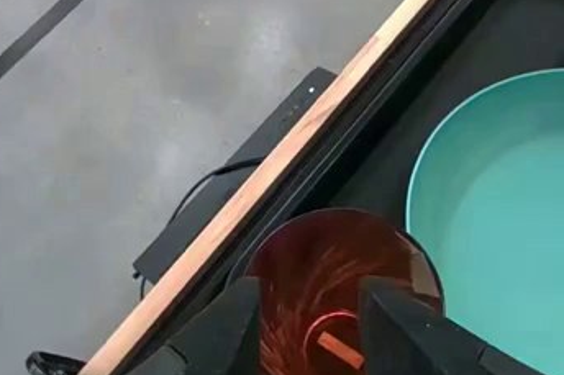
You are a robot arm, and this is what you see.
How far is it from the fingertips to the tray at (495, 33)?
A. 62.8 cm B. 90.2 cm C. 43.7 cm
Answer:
C
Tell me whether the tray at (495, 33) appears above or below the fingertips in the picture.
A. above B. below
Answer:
A
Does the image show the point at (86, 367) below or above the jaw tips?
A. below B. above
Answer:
A
